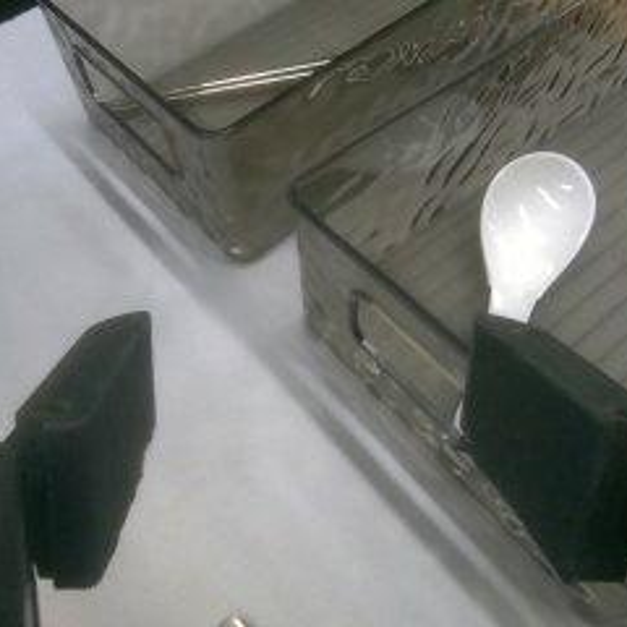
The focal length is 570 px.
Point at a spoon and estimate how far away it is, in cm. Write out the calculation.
Location: (542, 199)
Opposite edges: (482, 236), (586, 236)
Apparent span = 586 - 482 = 104 px
True span ≈ 4.0 cm
Distance = focal length · true span / apparent span = 570 · 4.0 / 104 = 21.9 cm
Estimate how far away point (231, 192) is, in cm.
21.7
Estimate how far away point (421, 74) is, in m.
0.243
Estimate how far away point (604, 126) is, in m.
0.277
